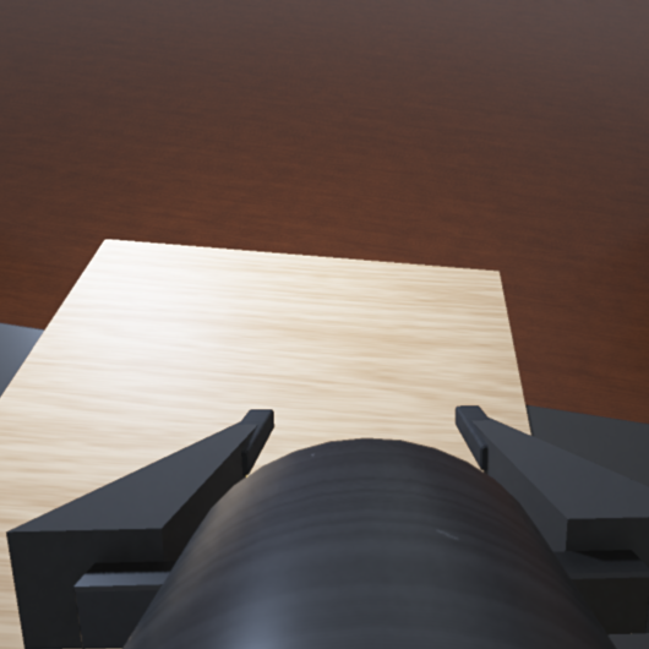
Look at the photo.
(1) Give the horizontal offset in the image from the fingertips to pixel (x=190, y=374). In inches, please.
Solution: left by 5.0 in
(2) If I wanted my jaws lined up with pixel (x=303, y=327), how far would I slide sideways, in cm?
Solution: left by 4.9 cm
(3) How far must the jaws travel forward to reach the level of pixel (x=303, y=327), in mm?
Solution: 205 mm
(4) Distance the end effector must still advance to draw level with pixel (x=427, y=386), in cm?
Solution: 16.9 cm
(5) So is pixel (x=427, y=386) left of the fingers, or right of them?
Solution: right
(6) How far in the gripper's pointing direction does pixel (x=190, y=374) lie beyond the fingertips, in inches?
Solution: 6.6 in
